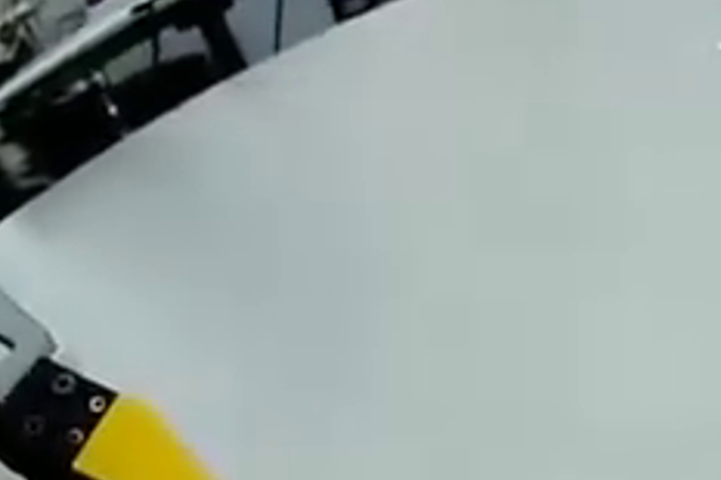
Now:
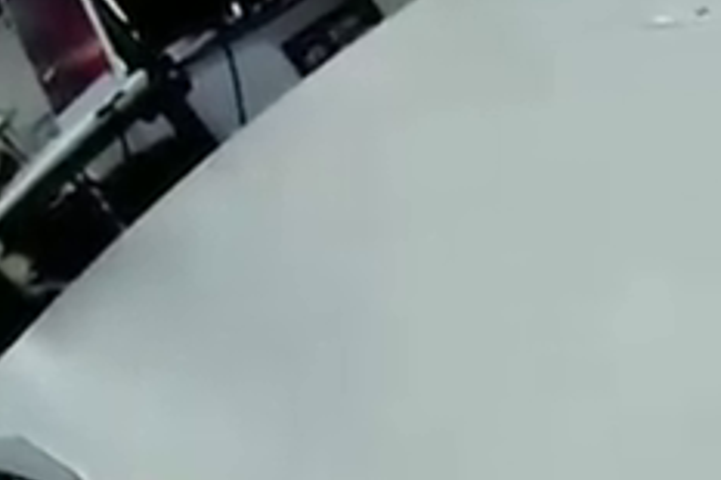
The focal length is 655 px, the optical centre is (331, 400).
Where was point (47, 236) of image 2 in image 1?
[48, 133]
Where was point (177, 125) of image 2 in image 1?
[211, 40]
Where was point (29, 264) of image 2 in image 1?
[24, 156]
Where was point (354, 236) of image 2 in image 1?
[380, 178]
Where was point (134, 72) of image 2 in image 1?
out of view
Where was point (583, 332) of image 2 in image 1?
[609, 318]
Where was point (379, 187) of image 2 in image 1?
[413, 136]
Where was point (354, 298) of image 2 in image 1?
[372, 237]
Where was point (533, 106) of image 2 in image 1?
[585, 94]
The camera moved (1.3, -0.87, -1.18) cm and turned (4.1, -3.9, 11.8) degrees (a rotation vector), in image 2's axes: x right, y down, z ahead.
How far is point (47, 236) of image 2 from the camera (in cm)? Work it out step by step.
Same point in image 1: (48, 133)
Lens distortion: too large to triangulate
Depth by eye ~ 322.0 cm
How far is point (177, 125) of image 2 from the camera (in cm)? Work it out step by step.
Same point in image 1: (211, 40)
Lens distortion: too large to triangulate
Depth by eye ~ 76.0 cm
